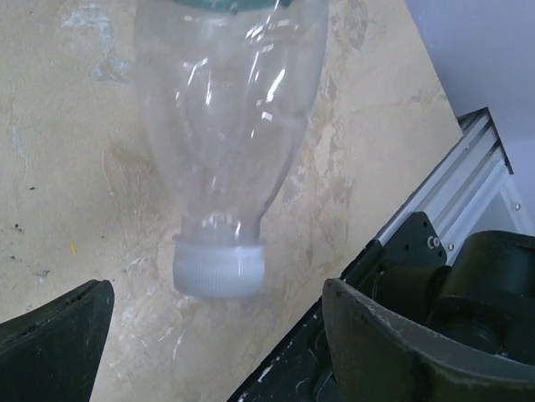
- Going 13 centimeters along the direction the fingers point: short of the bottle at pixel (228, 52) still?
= Yes.
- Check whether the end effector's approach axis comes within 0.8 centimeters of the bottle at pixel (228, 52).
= No.
